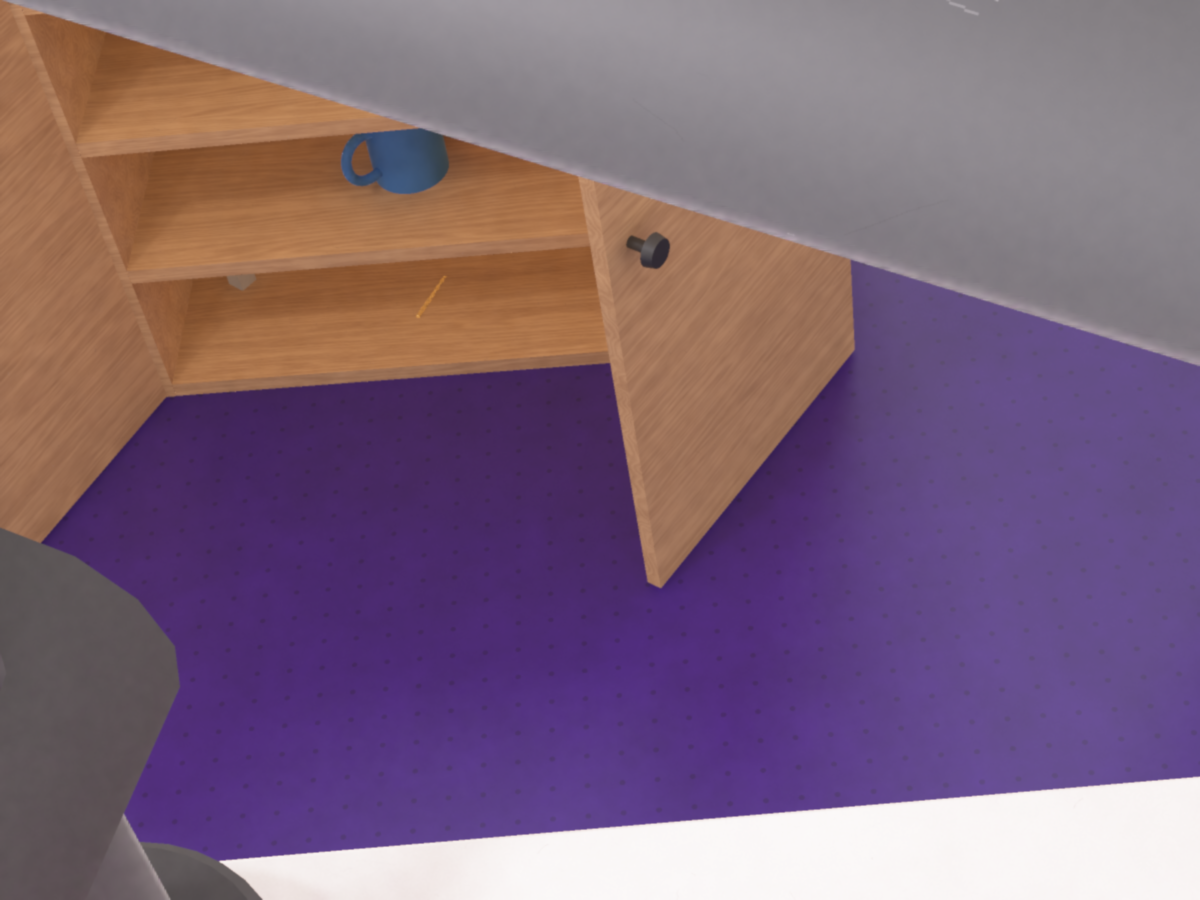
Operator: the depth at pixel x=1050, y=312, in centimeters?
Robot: 26.9 centimetres
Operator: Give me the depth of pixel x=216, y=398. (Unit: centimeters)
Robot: 208.5 centimetres
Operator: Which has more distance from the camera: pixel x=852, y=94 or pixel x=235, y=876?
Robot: pixel x=235, y=876
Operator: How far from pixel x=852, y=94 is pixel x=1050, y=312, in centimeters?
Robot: 4.4 centimetres
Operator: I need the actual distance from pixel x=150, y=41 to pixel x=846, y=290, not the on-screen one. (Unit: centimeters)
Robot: 169.8 centimetres
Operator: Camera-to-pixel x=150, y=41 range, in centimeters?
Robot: 28.0 centimetres
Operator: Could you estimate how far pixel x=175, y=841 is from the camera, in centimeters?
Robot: 175.0 centimetres
